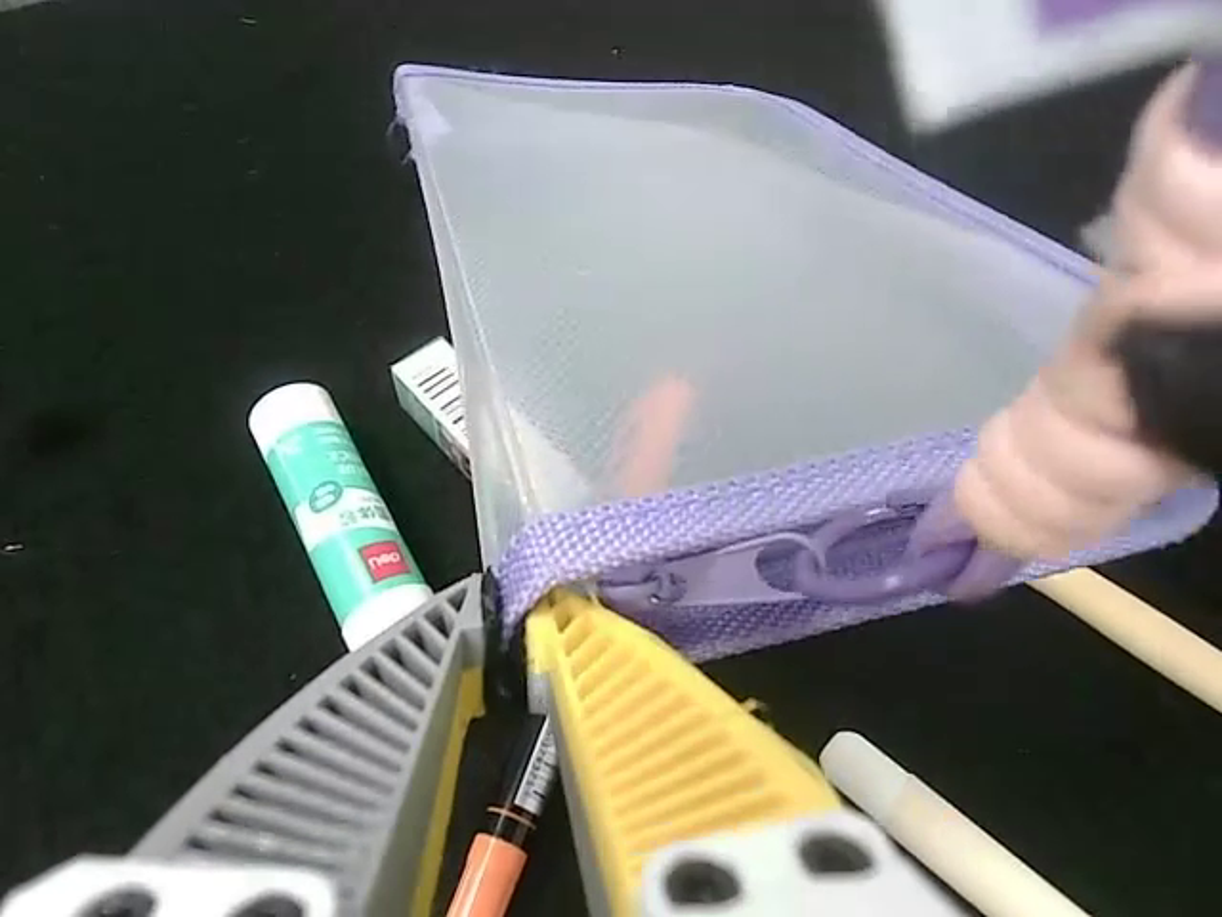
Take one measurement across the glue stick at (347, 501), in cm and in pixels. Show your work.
Actual size ≈ 1.9 cm
Endpoints: (296, 528), (375, 487)
Size in the image = √((375 − 296)² + (528 − 487)²) = 89 px
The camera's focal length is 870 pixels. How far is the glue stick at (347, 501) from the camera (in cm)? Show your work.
Distance = focal length × actual size ÷ size in the image = 870 × 1.9 ÷ 89 = 18.6 cm
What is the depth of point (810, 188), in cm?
26.5
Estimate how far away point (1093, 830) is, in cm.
17.7
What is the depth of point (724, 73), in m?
0.315
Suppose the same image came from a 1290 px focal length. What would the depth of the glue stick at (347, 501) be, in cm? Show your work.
Distance = focal length × actual size ÷ size in the image = 1290 × 1.9 ÷ 89 = 27.5 cm
